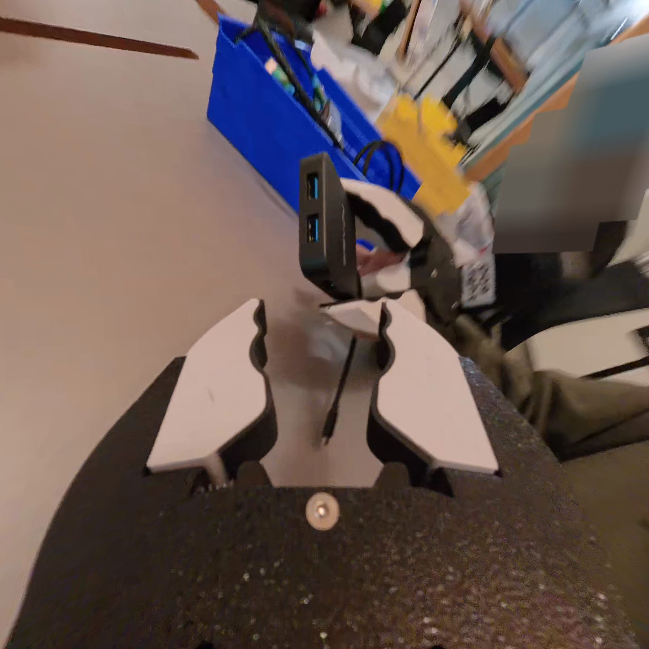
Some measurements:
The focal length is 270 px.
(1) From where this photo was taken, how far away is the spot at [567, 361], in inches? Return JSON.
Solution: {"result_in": 107.0}
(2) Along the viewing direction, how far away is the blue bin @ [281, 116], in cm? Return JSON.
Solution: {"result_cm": 31.5}
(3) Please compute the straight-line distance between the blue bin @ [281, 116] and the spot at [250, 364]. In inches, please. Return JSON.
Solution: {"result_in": 13.5}
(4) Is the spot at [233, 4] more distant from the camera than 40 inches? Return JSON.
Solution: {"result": false}
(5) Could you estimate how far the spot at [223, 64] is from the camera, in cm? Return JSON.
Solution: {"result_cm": 31.1}
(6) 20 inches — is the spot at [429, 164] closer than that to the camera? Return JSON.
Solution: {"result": false}
